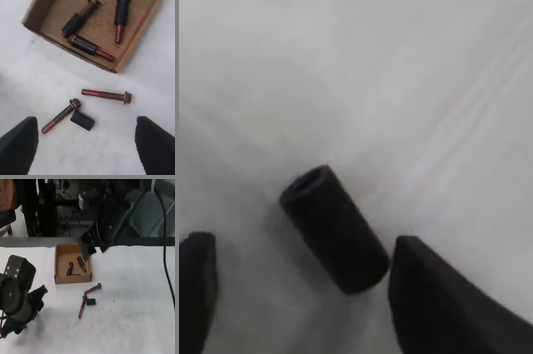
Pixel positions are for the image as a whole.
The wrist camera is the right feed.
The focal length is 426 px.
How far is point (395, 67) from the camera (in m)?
0.129
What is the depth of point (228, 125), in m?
0.116
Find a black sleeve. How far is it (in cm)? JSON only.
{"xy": [333, 230], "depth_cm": 10.9}
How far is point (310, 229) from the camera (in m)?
0.109
